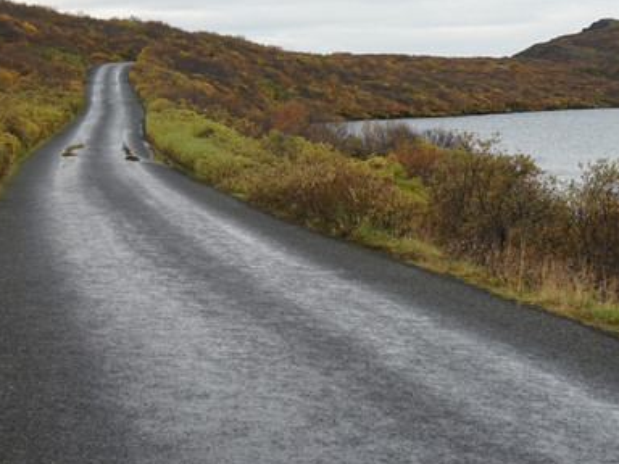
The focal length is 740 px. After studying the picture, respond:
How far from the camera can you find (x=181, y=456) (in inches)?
226

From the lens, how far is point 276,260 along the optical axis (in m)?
13.2

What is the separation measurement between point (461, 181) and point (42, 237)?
352 inches

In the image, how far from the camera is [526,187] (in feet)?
53.7

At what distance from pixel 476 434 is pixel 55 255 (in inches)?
359

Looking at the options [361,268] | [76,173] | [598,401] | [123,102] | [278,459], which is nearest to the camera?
[278,459]

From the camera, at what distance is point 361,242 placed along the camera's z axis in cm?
1524

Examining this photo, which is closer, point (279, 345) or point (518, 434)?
point (518, 434)

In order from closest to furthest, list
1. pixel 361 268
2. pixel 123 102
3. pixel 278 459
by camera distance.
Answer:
pixel 278 459
pixel 361 268
pixel 123 102

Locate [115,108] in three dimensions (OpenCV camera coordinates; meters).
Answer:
(-13.18, -8.37, 49.43)

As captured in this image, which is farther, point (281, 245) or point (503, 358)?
point (281, 245)

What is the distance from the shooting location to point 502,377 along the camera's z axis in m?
7.59

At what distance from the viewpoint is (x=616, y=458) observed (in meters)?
5.81

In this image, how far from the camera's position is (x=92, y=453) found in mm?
5753

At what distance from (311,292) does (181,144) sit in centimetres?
1968

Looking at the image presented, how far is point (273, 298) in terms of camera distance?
10628mm

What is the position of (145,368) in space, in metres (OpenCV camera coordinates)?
(-1.68, 1.38, 7.72)

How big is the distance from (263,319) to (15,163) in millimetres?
21095

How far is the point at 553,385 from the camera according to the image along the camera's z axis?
7.39m

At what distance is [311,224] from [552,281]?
21.9 ft

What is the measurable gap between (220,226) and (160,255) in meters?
3.19

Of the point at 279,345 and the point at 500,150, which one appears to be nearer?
the point at 279,345

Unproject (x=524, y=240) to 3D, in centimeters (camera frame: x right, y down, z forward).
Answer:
(416, 15, 1466)
